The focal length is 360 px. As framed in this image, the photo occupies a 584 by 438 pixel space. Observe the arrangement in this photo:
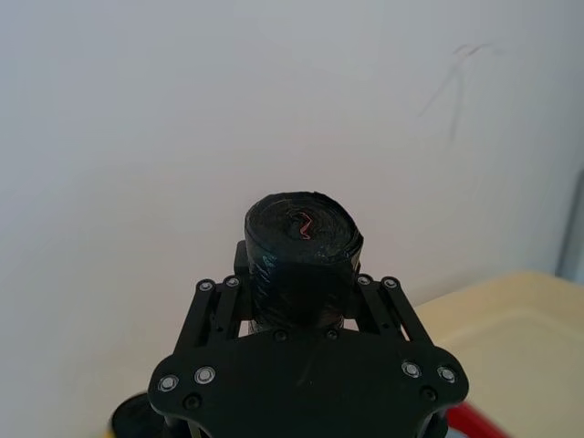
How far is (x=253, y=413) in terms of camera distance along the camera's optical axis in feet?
0.294

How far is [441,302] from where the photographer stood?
54.9 cm

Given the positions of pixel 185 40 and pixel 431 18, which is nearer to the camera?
pixel 185 40

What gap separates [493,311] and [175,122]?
0.581 metres

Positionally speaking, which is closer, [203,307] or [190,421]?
[190,421]

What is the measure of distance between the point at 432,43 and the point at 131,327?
530 millimetres

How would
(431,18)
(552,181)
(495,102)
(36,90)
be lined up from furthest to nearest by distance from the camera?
(552,181) > (495,102) > (431,18) > (36,90)

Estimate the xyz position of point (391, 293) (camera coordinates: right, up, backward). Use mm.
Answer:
(41, -29, -149)

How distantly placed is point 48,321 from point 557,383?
0.628 metres

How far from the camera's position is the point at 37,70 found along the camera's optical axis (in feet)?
0.996

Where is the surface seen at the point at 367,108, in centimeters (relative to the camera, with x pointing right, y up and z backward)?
(9.8, 15.0, -47.0)

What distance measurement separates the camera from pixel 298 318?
0.140 meters

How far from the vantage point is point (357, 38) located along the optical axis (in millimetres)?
436

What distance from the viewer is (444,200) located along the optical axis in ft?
1.933

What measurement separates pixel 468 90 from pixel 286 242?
0.537m

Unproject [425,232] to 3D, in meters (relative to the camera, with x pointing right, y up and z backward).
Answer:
(0.218, -0.015, -0.589)

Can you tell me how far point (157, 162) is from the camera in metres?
0.369

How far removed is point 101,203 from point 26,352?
0.173 meters

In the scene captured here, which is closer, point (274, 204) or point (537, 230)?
point (274, 204)

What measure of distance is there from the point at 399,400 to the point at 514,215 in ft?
2.380

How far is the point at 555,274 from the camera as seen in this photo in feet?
2.761

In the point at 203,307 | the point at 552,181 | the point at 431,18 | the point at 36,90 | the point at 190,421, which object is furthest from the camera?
the point at 552,181

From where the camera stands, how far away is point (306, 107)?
16.88 inches
